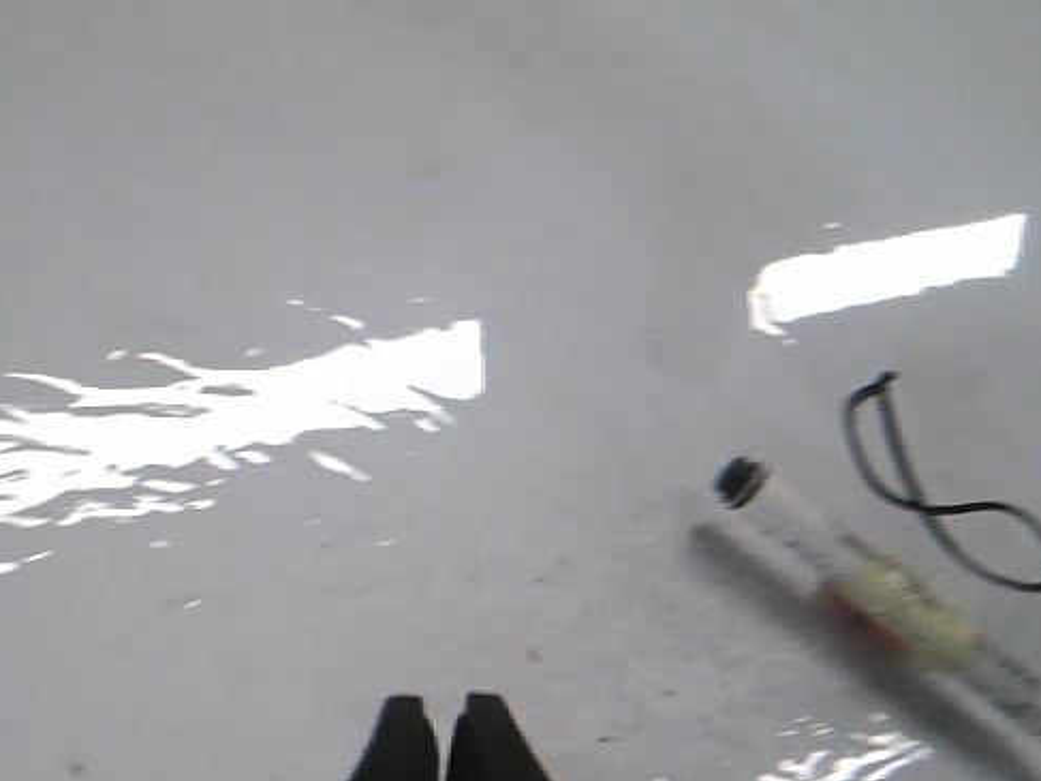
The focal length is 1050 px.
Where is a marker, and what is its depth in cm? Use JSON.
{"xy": [875, 589], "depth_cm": 30.4}
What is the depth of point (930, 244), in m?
0.420
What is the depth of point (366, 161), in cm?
32.8
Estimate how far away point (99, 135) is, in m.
0.291
